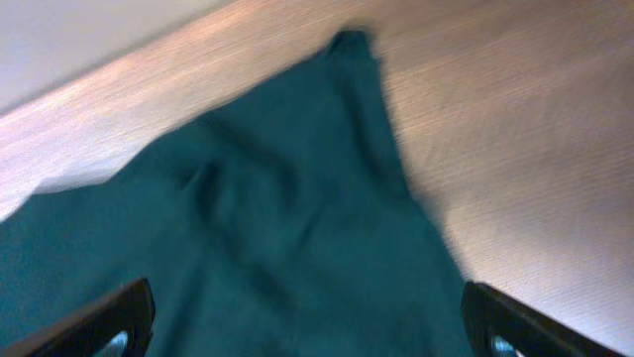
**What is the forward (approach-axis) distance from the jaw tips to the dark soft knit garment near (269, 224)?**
roughly 15.6 cm

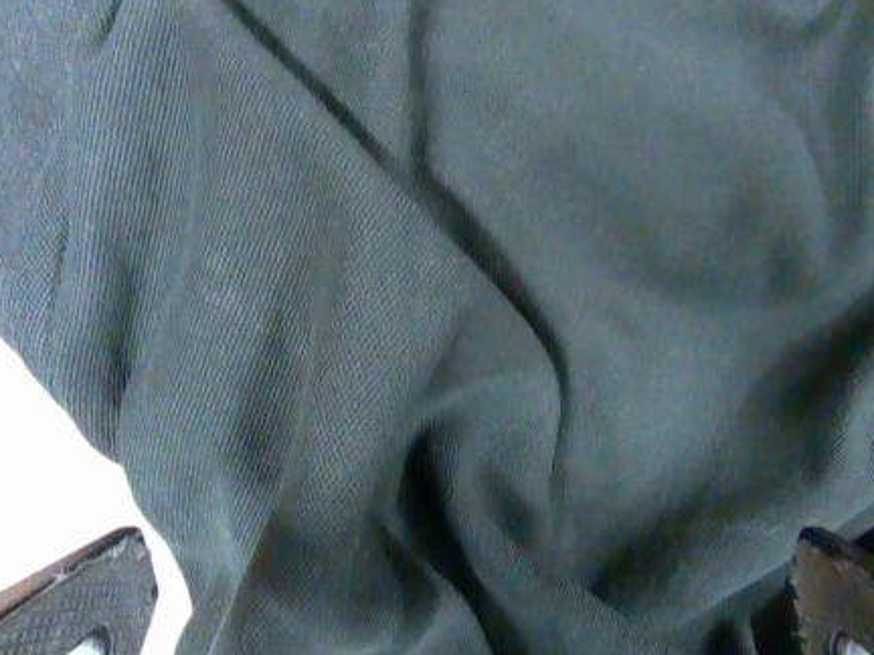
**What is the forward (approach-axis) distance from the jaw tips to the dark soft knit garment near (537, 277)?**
roughly 8.1 cm

